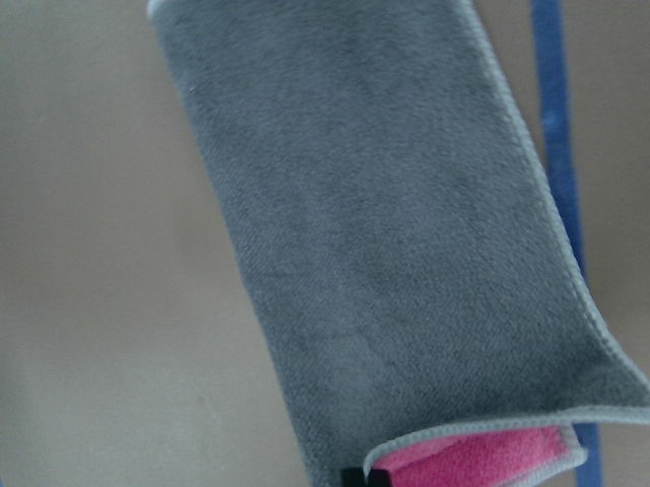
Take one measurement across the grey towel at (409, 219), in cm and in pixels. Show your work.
Real span ≈ 13.6 cm
Edges: (242, 277), (543, 173)
Apparent span = √((543 − 242)² + (277 − 173)²) = 318 px
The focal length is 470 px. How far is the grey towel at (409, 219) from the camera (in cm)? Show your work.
Depth = focal length × real span / apparent span = 470 × 13.6 / 318 = 20.1 cm
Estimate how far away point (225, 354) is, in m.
0.255
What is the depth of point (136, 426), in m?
0.291
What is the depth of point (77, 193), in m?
0.269
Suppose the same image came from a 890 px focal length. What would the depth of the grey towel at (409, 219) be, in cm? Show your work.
Depth = focal length × real span / apparent span = 890 × 13.6 / 318 = 38.1 cm
